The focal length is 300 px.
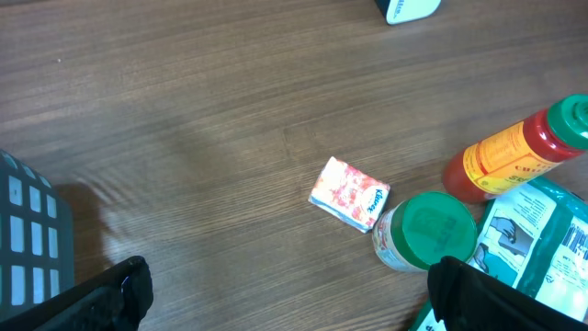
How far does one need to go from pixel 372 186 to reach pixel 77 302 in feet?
0.942

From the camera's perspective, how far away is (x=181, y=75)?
38.6 cm

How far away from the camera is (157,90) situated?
0.377 m

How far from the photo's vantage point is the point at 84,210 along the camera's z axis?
319 mm

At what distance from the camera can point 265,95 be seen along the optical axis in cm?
38.3

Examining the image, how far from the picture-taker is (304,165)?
0.352 metres

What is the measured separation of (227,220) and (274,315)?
0.355 feet

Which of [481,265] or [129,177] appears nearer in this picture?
[481,265]

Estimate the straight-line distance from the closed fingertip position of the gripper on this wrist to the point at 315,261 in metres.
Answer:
0.230

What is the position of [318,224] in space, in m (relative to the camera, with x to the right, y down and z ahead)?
(0.026, 0.064, 0.329)

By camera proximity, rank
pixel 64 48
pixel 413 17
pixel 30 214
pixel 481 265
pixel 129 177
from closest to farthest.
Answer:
pixel 30 214
pixel 481 265
pixel 129 177
pixel 64 48
pixel 413 17

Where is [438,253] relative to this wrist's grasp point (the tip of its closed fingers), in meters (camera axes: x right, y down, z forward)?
(0.119, 0.037, 0.147)

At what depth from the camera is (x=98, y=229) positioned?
313mm

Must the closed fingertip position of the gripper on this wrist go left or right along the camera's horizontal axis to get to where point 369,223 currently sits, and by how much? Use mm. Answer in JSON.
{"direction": "right", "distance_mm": 78}

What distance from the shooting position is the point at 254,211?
32.9cm

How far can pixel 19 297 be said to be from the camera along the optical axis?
0.204 m

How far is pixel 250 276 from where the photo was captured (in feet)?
1.002

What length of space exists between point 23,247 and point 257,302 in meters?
0.197

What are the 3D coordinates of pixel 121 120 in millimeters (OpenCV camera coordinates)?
(-210, -55, 358)

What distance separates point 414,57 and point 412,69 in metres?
0.022

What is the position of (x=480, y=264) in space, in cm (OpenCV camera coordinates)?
(19.2, 10.1, 30.6)

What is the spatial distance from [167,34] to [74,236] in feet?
0.918

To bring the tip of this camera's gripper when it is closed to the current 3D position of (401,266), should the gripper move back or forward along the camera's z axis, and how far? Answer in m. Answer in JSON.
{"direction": "forward", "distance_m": 0.179}

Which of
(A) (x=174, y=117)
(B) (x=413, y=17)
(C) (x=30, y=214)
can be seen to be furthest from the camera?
(B) (x=413, y=17)

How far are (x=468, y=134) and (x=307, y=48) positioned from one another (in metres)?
0.242

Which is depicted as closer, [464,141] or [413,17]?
[464,141]

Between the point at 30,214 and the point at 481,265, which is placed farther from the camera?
the point at 481,265
